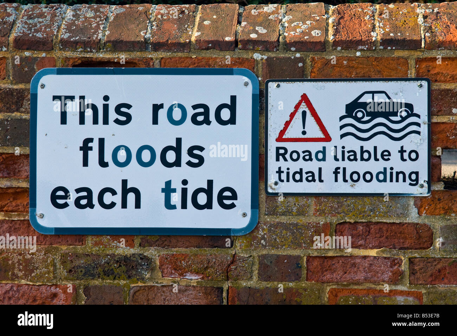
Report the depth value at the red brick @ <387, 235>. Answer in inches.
40.2
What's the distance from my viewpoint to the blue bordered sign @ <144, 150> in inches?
40.8
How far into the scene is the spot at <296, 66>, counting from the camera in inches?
40.3
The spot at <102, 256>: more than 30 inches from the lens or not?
yep
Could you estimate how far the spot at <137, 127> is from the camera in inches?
40.9
